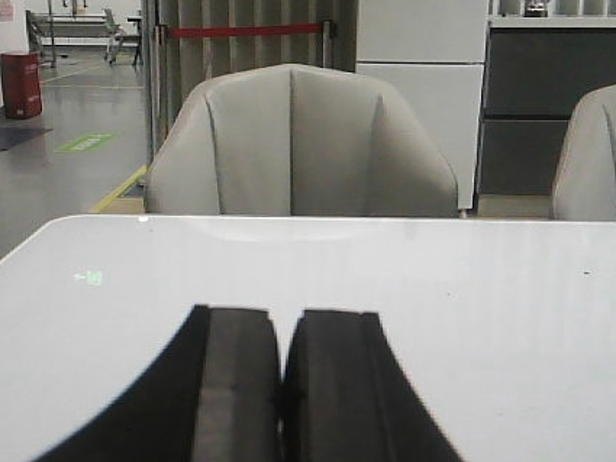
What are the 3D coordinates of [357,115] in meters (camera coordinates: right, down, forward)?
(0.081, -0.190, 1.157)

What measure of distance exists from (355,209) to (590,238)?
408mm

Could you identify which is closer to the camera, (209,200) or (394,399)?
(394,399)

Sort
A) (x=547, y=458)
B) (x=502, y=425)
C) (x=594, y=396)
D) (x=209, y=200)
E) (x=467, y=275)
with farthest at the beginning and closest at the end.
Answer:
(x=209, y=200) → (x=467, y=275) → (x=594, y=396) → (x=502, y=425) → (x=547, y=458)

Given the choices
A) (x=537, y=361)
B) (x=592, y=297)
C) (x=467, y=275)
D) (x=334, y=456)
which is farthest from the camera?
(x=467, y=275)

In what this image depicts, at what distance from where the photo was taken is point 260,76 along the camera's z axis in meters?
1.186

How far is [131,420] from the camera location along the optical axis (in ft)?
0.270

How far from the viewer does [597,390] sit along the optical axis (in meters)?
0.525

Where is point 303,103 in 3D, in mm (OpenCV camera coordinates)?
(-7, -214, 1180)

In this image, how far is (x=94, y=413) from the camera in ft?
1.604

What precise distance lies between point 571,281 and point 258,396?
68.3cm

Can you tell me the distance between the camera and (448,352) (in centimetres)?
57.6

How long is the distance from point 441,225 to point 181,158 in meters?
0.423

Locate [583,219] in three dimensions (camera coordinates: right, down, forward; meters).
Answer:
(0.383, -0.017, 1.006)

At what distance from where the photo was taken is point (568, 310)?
654mm

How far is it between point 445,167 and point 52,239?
591 millimetres

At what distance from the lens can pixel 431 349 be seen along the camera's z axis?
58.1cm

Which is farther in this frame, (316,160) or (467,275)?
(316,160)

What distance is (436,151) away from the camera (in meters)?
1.122

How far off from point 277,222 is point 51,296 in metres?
0.308

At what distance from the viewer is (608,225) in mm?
890

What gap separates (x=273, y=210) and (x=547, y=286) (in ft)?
1.838

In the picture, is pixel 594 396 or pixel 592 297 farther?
pixel 592 297
